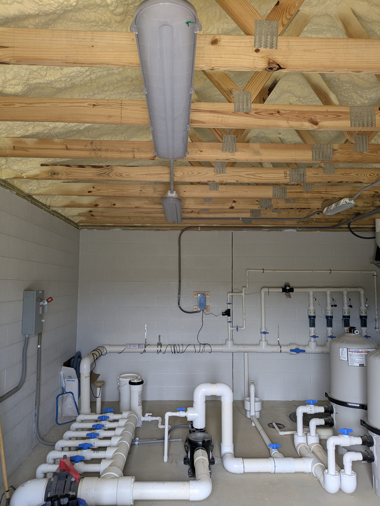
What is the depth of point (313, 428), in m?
3.921
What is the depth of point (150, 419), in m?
4.578
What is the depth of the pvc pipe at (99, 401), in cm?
501.2
